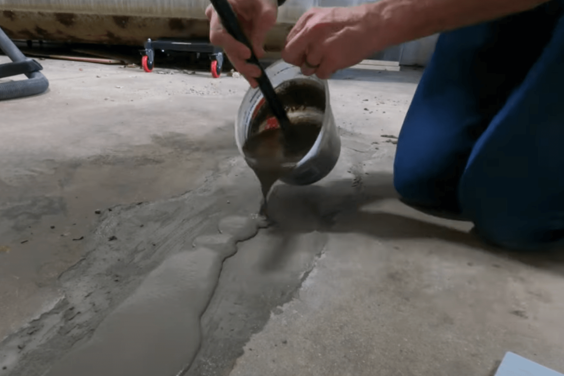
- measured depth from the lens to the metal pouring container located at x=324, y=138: 85.7 cm.
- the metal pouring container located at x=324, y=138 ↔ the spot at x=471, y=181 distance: 23.0 cm.
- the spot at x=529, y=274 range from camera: 80.0 cm.
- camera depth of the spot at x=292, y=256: 82.1 cm.
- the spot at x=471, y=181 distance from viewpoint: 84.5 cm.
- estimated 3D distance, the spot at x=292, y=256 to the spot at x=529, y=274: 33.9 cm.
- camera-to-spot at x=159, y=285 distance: 76.4 cm.
